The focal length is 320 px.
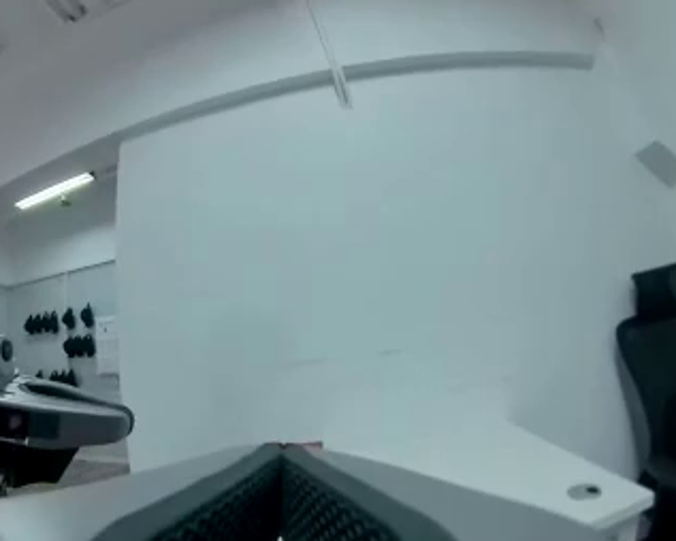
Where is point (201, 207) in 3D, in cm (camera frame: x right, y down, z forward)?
(-50.8, -24.6, 113.5)

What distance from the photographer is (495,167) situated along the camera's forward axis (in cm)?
112.9

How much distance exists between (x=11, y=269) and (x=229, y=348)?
4.576 metres

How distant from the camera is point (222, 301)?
1.051 m

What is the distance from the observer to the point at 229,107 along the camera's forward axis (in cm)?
123.2

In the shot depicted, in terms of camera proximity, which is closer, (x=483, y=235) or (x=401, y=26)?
(x=483, y=235)

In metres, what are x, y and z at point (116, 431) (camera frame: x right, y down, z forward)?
(-0.155, 0.115, 0.178)

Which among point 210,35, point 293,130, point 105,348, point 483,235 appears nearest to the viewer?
point 483,235

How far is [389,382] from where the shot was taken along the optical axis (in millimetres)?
978

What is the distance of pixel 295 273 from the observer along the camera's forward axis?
3.493ft

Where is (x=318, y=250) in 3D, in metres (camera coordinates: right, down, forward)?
(-0.063, -0.068, 1.081)

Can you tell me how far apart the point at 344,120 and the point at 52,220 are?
420.6 cm

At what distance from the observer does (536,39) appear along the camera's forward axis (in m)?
1.205

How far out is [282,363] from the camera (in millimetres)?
999

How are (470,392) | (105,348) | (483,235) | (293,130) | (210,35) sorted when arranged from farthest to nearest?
(105,348)
(210,35)
(293,130)
(483,235)
(470,392)

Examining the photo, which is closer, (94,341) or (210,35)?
(210,35)

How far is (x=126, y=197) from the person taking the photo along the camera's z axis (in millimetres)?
1165

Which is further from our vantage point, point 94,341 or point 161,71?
point 94,341

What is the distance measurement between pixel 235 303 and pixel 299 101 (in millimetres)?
840

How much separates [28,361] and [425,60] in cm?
511.0

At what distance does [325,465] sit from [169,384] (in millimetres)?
1126

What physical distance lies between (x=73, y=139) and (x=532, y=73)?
2.122m

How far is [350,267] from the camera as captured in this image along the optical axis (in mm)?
1064
